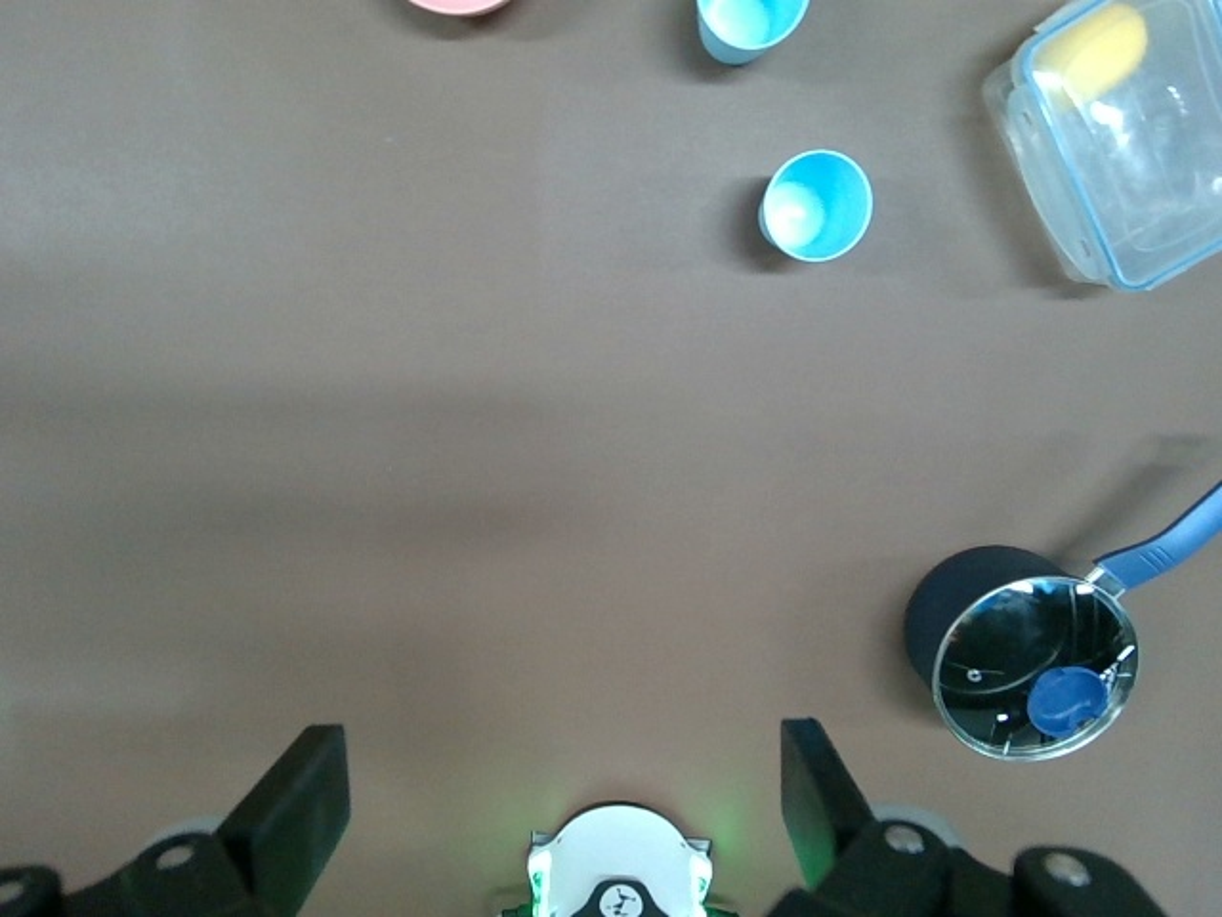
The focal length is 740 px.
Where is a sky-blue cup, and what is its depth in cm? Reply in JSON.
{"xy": [739, 29], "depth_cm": 56.4}
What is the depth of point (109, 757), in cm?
74.1
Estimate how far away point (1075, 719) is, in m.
0.602
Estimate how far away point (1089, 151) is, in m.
0.560
